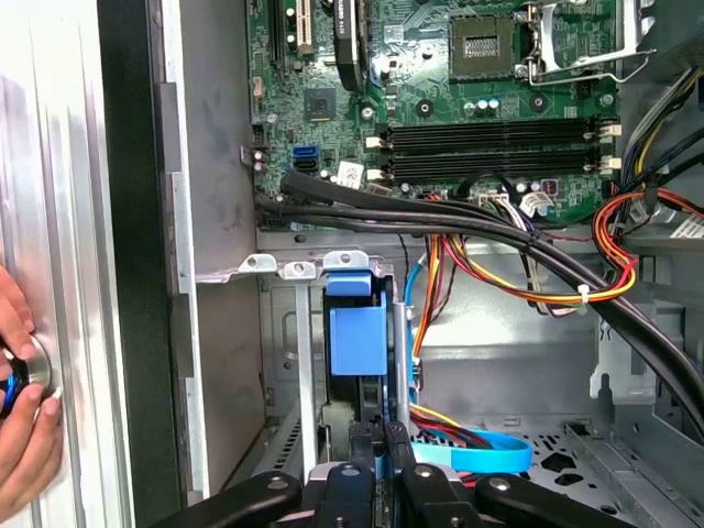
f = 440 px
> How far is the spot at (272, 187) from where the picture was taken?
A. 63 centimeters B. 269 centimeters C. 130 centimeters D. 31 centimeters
D
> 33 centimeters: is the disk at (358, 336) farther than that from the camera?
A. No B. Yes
A
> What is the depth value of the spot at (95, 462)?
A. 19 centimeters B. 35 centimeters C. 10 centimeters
B
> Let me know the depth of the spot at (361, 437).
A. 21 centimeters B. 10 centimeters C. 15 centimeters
C
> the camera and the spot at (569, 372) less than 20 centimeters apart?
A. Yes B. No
B
